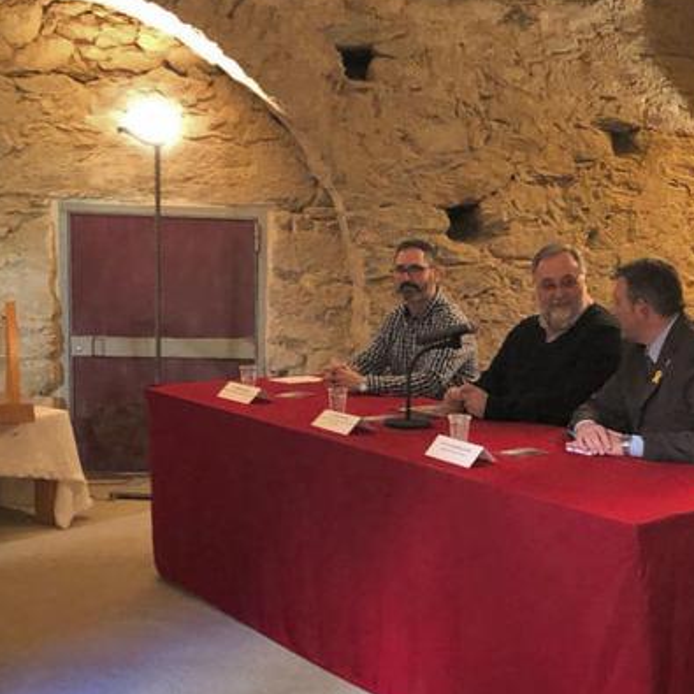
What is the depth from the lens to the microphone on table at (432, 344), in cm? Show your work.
Edges: (450, 328), (403, 428)
True span parallel to the image plane ≈ 36.5 cm
Span in pixels = sqrt((450 - 403)^2 + (428 - 328)^2) = 110 px
Focal length ≈ 1150 px
Depth = focal length * true span / span in pixels = 1150 * 36.5 / 110 = 381.6 cm
